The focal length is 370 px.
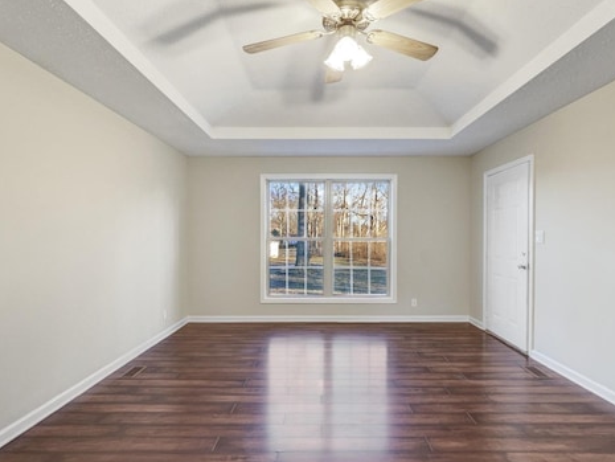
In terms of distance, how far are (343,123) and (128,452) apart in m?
3.56

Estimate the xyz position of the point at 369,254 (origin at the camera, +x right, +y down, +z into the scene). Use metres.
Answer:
(0.90, 0.35, 5.28)

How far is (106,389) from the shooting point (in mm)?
2930

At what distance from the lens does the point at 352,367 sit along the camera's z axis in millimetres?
3355

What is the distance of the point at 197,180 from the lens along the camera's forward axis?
521 cm

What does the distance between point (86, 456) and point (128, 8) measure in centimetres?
258

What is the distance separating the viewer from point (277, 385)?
2.97 m

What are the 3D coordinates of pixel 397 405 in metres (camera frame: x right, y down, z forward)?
(0.65, 1.26, 2.60)

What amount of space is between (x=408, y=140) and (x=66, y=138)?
336 cm

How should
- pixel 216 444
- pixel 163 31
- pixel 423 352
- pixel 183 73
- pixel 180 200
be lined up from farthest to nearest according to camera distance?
pixel 180 200 → pixel 423 352 → pixel 183 73 → pixel 163 31 → pixel 216 444

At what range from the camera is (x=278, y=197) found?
5363mm

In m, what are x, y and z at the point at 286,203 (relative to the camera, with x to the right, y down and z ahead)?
(-0.30, -0.40, 5.36)

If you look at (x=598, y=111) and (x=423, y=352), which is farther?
(x=423, y=352)

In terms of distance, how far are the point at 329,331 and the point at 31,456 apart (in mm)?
3133

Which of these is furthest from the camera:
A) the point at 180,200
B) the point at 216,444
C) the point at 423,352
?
the point at 180,200

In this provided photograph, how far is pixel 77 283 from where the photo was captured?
285cm

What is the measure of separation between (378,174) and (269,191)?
5.18 ft

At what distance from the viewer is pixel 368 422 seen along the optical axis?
2.36 metres

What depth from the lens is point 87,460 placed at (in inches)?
79.4

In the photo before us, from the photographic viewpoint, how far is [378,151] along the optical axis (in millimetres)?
4818

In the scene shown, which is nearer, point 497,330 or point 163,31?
point 163,31

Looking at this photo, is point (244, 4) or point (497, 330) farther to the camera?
point (497, 330)

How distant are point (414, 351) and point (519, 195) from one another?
2029 millimetres
